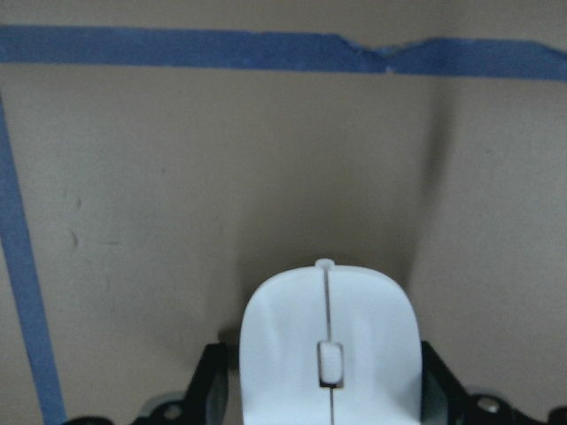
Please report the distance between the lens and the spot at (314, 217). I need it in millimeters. 132 mm
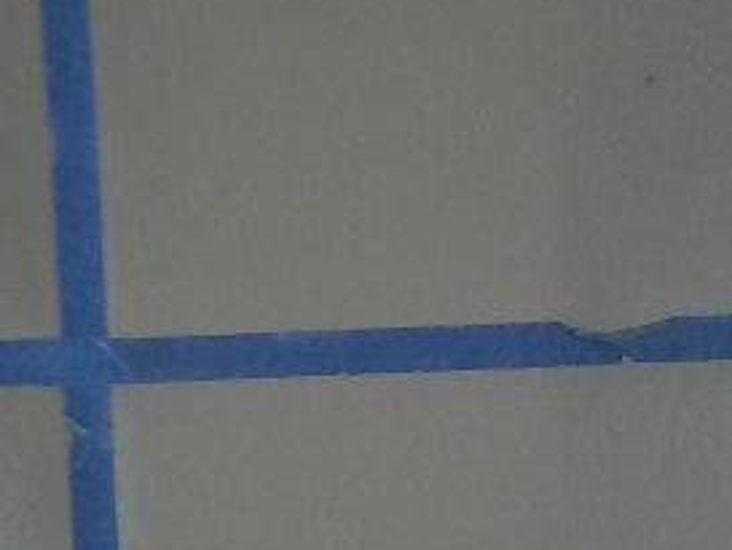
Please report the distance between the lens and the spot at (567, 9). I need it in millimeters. 264 mm
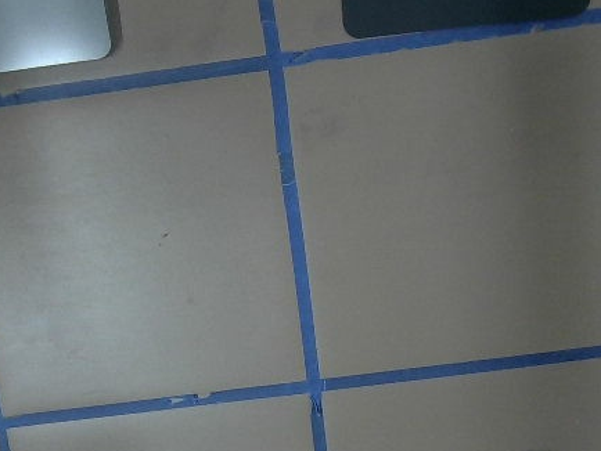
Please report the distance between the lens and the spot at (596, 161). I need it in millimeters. 456 mm
